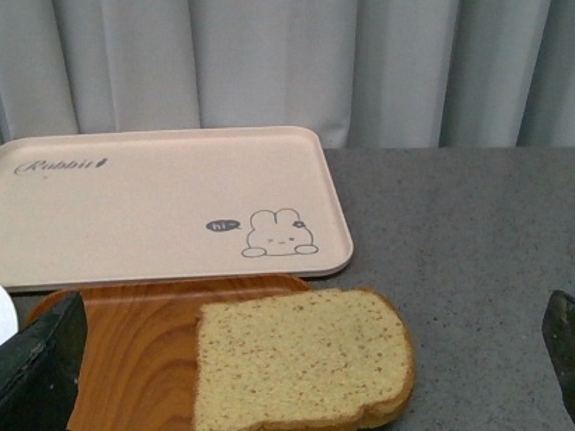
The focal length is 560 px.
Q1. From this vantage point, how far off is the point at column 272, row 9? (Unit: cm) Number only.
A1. 58.6

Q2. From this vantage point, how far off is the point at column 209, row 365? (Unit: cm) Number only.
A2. 37.3

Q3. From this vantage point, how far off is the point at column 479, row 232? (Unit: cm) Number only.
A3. 53.7

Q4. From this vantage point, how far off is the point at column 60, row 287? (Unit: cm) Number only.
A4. 45.6

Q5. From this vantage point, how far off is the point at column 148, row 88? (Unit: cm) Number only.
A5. 62.0

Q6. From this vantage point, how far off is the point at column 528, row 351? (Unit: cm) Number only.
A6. 41.7

